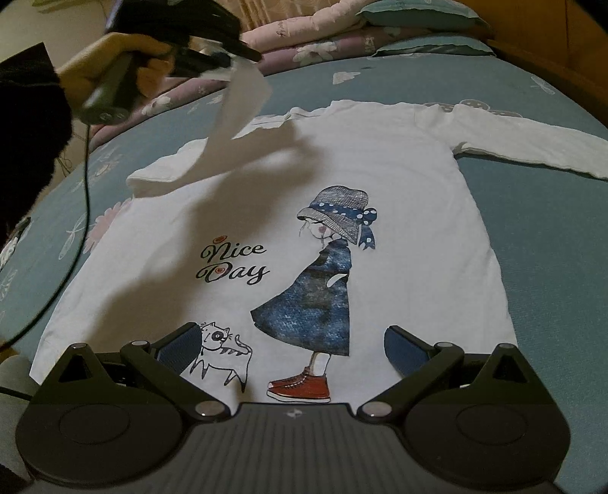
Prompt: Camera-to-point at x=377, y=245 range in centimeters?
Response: I'd say 19.5 centimetres.

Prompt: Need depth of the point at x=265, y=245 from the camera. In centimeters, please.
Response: It's 23.3 centimetres away.

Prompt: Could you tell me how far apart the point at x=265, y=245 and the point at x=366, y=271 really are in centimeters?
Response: Around 8.9 centimetres.

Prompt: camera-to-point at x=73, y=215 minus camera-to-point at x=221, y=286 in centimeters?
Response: The point at x=73, y=215 is farther by 28.9 centimetres.

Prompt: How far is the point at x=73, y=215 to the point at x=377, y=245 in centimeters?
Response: approx 66.3 centimetres

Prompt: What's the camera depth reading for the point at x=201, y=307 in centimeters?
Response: The point at x=201, y=307 sits about 20.6 centimetres away.

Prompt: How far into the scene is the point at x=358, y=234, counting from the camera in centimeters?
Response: Maybe 20.9 centimetres.

